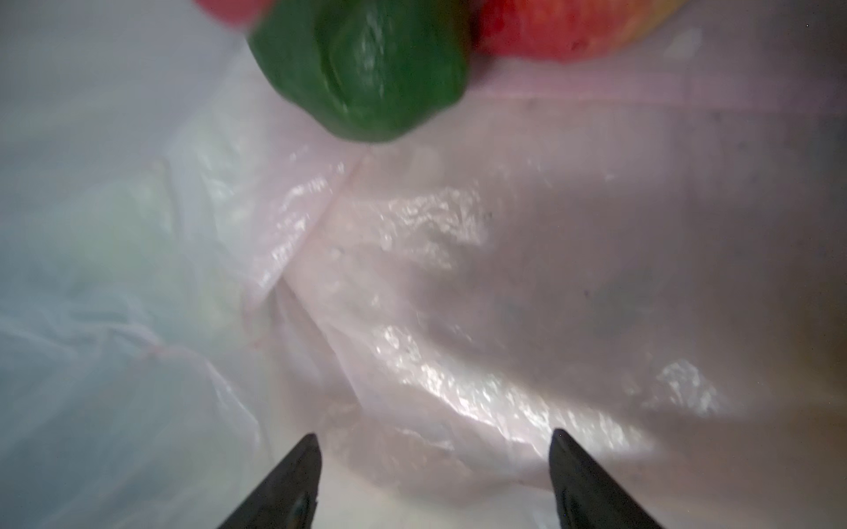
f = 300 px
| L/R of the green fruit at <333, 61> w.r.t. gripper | Left |
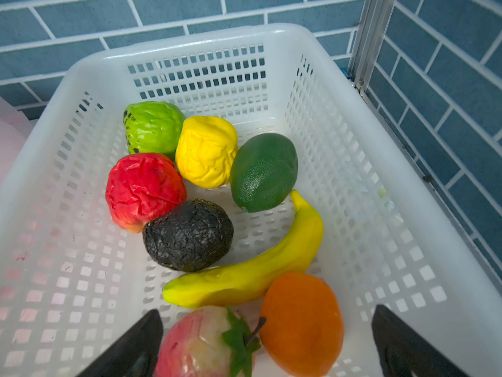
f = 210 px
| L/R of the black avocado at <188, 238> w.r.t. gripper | Left |
